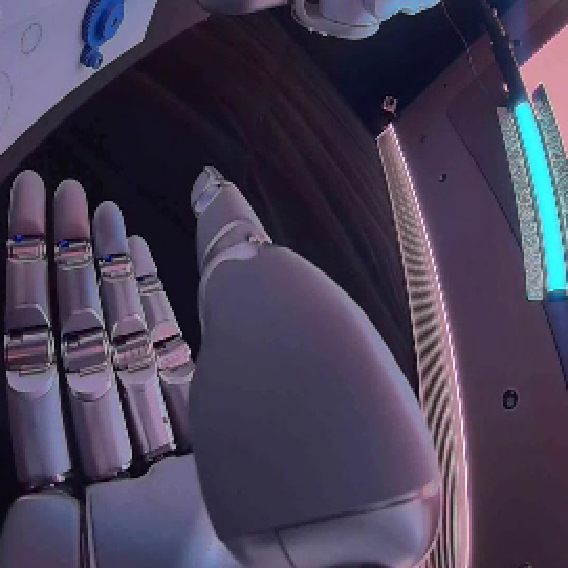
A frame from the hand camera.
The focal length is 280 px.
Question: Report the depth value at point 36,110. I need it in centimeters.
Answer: 18

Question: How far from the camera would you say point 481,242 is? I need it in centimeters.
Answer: 143

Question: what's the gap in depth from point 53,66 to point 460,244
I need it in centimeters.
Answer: 137

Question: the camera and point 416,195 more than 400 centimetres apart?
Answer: no

